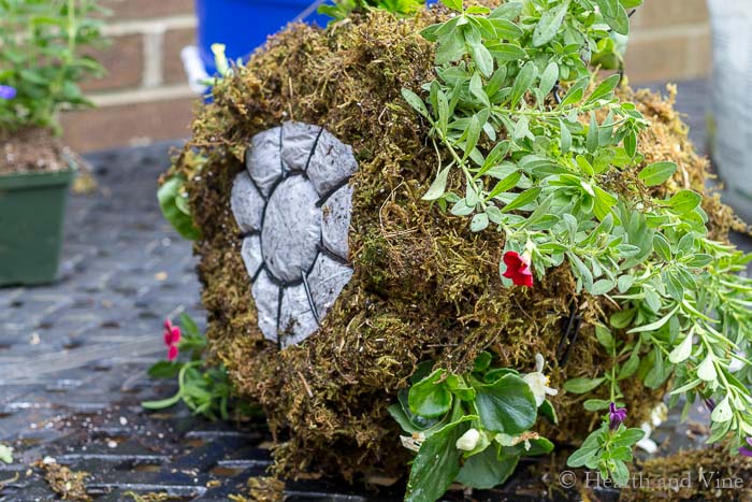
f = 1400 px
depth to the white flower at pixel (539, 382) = 86 centimeters.
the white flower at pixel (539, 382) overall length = 3 centimeters.
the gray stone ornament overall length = 15 centimeters.
